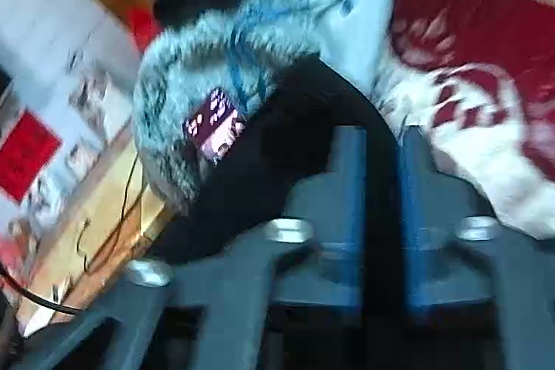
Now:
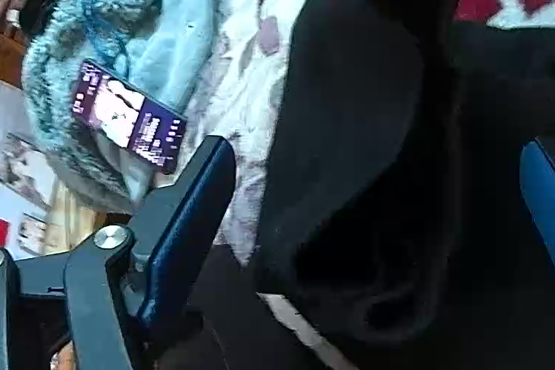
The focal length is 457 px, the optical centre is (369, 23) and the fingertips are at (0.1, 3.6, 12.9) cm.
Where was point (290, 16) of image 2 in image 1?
[474, 171]
